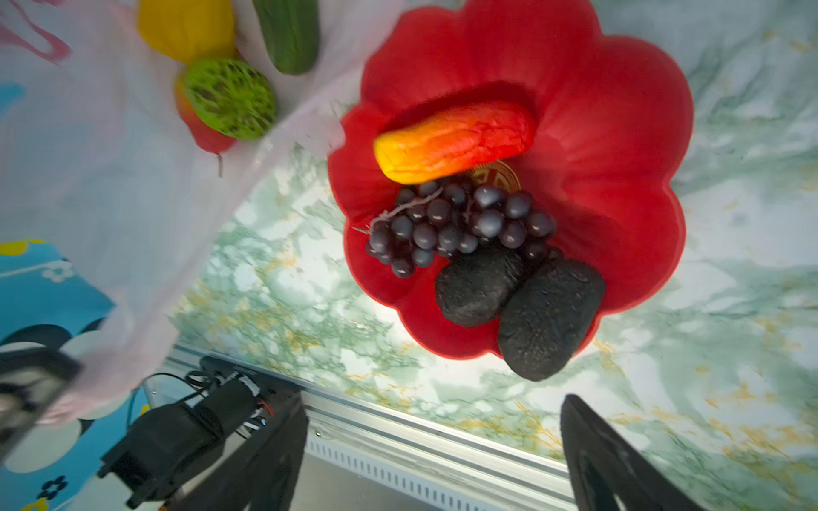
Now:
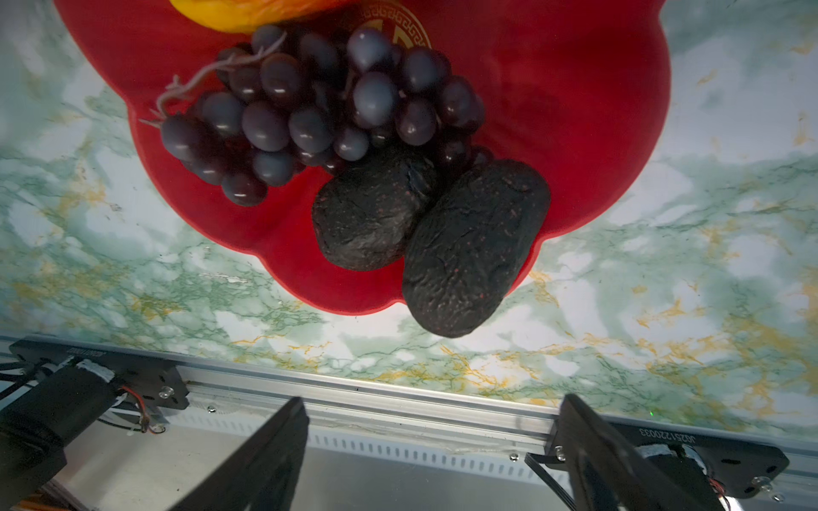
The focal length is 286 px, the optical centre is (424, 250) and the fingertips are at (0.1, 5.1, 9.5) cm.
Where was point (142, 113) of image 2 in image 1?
[353, 222]
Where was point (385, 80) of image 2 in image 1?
[497, 214]
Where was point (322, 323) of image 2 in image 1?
[419, 368]
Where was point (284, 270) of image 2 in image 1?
[411, 321]
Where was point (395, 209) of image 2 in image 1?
[496, 286]
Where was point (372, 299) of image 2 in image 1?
[470, 349]
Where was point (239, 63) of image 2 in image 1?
[417, 204]
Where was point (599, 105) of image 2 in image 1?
[638, 226]
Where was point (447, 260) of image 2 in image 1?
[532, 322]
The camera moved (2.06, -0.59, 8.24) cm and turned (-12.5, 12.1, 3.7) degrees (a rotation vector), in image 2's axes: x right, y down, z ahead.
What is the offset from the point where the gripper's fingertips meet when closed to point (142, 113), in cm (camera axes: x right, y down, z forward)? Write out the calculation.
In image 1: (353, 222)
Lens distortion: small
Without the rotation = (353, 222) rotated by (12.5, -12.1, -3.7) degrees = (275, 159)
Shift in x = 275 − 142 = 133 px
Pixels from centre = 275 − 424 = -149 px
Depth = (focal length × move right − pixels from centre × move ahead) ÷ shift = (286 × 2.06 − (-149) × 8.24) ÷ 133 = (589.16 − (-1227.76)) ÷ 133 = 1816.92 ÷ 133 = 13.7 cm
Right of the camera ≈ -13.6 cm
Down from the camera ≈ -6.1 cm
From the fingertips = (right, down, depth) − fingertips = (-13.6, -6.1, 13.7) − (0.1, 5.1, 9.5) = (-13.7, -11.2, 4.2) cm
Would the fingertips close on that exact spot? no
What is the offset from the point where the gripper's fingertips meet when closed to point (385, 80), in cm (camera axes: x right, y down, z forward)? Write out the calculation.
In image 1: (497, 214)
Lens distortion: small, but non-square pixels can throw off triangulation
Estimated depth ≈ 11.2 cm
Right of the camera ≈ -1.5 cm
Down from the camera ≈ -6.2 cm
From the fingertips = (right, down, depth) − fingertips = (-1.5, -6.2, 11.2) − (0.1, 5.1, 9.5) = (-1.6, -11.3, 1.7) cm
Would the fingertips close on that exact spot? no
